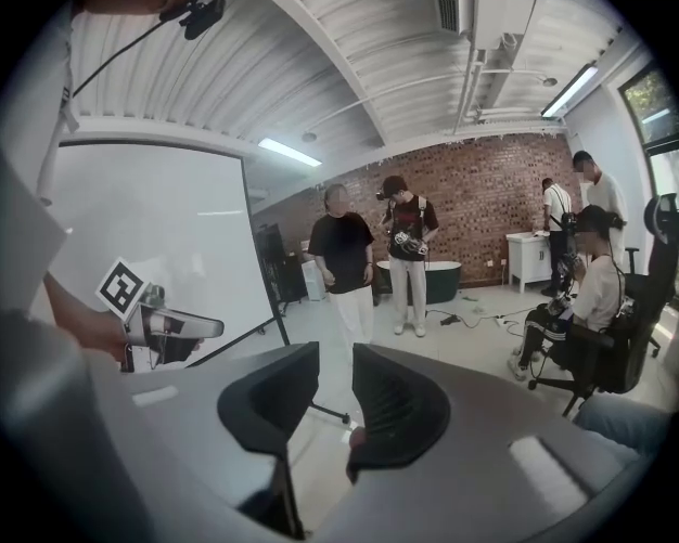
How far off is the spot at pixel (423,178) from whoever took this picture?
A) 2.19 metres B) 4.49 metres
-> A)
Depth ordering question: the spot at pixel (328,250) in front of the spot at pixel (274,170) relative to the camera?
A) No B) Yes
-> B)
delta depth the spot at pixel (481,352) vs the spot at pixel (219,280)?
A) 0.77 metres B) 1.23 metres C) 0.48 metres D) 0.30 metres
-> C)
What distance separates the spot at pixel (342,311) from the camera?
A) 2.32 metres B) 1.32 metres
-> B)
